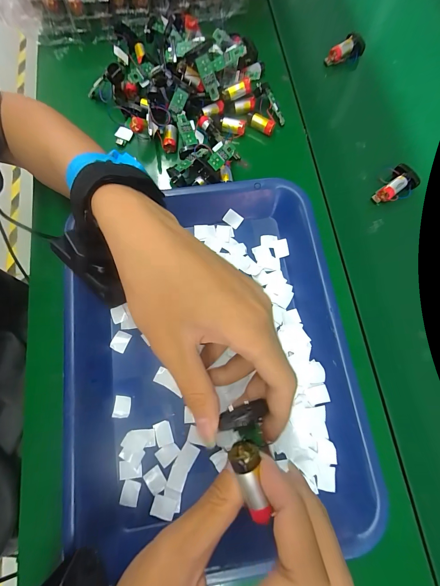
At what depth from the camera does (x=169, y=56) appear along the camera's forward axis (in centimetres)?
33.1

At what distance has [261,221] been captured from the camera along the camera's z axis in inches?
12.12

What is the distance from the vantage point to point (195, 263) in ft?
0.476

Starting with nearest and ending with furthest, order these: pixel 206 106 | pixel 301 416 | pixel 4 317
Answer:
pixel 301 416 → pixel 4 317 → pixel 206 106

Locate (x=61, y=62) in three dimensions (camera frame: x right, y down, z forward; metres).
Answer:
(-0.241, -0.351, 0.405)

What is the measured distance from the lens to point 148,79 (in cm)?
33.0

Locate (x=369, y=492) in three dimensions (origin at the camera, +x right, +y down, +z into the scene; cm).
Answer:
(12.2, 16.3, 21.8)

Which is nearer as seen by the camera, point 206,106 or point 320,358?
point 320,358

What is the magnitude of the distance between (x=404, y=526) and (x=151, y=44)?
2.062ft

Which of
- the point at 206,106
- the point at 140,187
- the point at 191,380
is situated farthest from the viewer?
the point at 206,106

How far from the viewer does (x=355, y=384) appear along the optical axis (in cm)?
24.3

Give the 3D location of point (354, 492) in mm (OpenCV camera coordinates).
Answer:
(113, 168, 224)

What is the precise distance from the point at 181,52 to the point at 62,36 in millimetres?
188

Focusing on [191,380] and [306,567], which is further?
[191,380]

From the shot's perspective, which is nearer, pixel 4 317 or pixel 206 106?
pixel 4 317

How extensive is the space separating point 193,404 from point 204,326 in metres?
0.049

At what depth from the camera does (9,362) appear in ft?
0.946

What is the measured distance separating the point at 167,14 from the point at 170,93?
14.6 centimetres

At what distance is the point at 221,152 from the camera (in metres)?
0.295

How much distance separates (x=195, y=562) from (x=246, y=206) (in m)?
0.285

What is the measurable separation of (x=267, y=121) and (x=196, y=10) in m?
0.205

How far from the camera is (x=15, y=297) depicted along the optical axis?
0.328m

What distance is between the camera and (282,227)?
0.309m
